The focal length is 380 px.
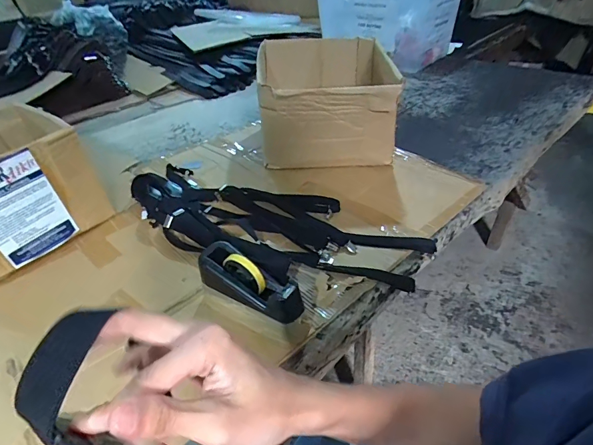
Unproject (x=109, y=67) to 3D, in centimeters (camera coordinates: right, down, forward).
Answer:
(-78.9, -65.7, 158.8)

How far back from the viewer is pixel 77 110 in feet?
5.073

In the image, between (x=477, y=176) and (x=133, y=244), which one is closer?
(x=133, y=244)

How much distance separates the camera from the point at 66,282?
767 millimetres

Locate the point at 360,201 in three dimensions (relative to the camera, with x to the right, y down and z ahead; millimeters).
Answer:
(156, -51, 911)

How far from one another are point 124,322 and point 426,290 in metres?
1.665

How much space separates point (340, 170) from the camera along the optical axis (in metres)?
1.030

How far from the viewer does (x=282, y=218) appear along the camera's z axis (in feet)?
2.778

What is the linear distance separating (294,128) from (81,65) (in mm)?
1131

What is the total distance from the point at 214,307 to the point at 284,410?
478mm

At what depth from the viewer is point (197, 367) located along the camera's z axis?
217mm

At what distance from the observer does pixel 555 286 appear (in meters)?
1.728

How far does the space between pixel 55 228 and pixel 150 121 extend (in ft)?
2.278

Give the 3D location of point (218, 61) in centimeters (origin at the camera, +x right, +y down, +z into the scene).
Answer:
(-35.3, -73.1, 170.3)

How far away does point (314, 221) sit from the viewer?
2.773 feet

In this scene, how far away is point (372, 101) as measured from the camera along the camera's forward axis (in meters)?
0.880

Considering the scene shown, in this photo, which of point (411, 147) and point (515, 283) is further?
point (515, 283)

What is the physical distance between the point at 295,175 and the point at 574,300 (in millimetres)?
1493

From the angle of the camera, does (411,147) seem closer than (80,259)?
No

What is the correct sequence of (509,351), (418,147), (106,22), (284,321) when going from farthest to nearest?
(106,22) → (509,351) → (418,147) → (284,321)

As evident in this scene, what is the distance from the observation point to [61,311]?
2.341 ft

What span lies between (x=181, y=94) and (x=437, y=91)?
106.6 cm

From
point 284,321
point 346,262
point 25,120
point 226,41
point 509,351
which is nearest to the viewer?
point 284,321
